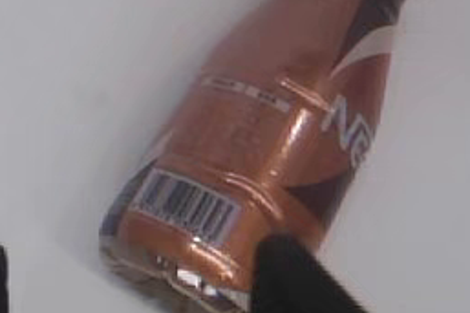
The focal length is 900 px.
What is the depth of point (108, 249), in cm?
25.5
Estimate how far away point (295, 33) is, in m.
0.26
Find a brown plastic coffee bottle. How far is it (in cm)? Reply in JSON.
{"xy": [262, 149], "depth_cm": 24.4}
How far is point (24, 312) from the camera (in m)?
0.28
